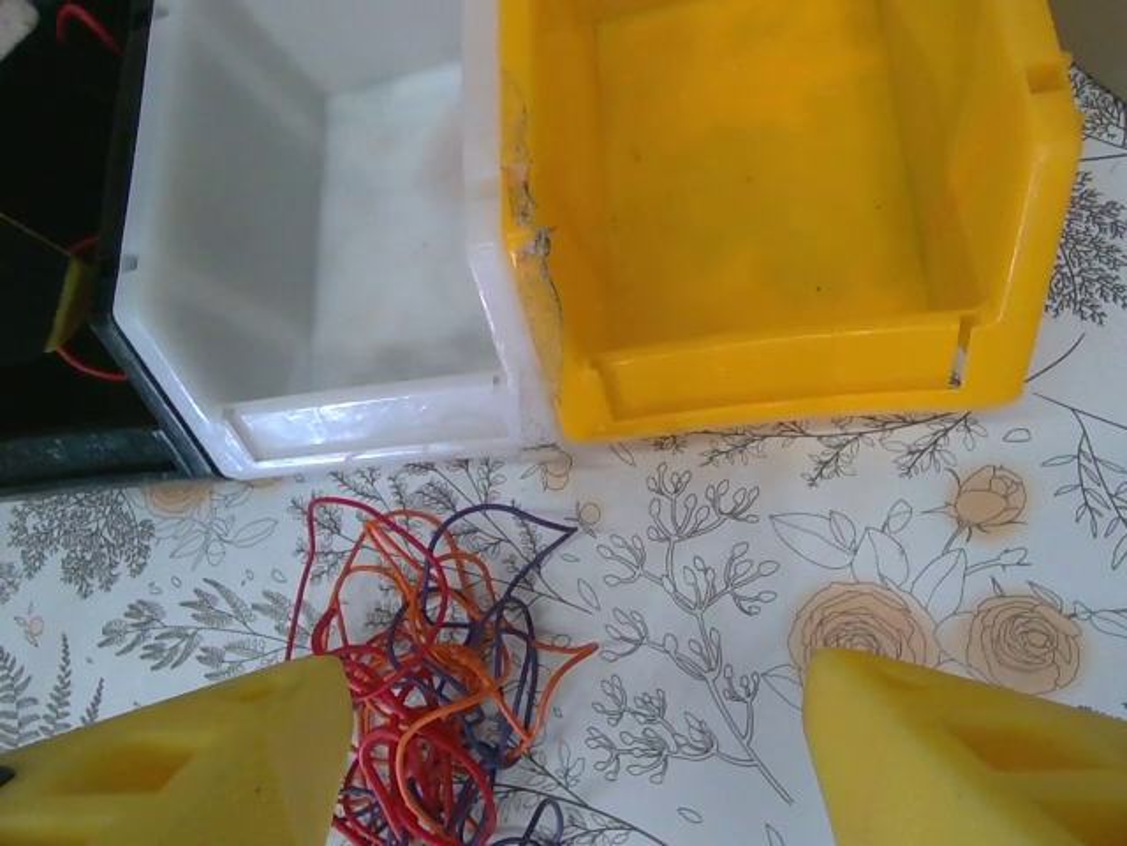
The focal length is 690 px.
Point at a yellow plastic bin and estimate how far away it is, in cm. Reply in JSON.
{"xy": [784, 207], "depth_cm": 22.7}
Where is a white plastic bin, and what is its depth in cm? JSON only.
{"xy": [307, 242], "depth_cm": 27.9}
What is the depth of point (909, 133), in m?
0.214
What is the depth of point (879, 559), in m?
0.199
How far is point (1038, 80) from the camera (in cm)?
14.3
